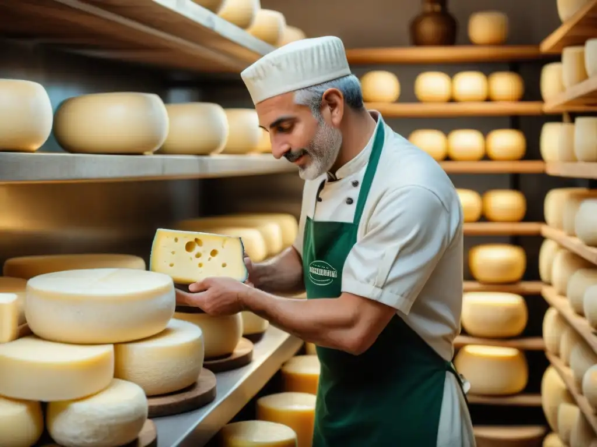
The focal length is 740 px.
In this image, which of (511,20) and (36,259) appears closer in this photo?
(36,259)

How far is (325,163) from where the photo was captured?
1.84 m

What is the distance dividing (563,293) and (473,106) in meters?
1.18

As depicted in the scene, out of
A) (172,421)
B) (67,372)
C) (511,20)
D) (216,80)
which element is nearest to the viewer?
(67,372)

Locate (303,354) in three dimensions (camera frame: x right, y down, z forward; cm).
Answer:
(2, 58, 327)

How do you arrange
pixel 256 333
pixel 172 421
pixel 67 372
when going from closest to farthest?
1. pixel 67 372
2. pixel 172 421
3. pixel 256 333

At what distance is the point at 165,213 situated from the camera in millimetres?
3201

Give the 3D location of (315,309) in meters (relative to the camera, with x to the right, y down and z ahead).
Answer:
(0.04, 0.19, 1.66)

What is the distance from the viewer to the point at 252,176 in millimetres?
4191

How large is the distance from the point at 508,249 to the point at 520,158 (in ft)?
1.69

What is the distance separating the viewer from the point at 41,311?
1.47 m

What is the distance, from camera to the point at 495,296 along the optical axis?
159 inches

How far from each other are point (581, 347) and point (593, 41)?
1247mm

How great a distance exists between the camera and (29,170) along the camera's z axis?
1.31 m

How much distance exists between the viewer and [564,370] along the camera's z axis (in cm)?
329

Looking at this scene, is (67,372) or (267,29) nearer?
(67,372)

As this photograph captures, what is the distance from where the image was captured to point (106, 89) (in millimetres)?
2590

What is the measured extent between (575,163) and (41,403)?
2.26 metres

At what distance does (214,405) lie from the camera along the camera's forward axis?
1782 mm

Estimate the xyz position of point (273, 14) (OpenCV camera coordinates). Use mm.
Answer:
(-100, -823, 2916)

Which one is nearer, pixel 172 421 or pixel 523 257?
pixel 172 421

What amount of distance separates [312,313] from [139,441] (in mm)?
454

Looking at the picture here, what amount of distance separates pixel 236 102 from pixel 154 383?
8.34 feet
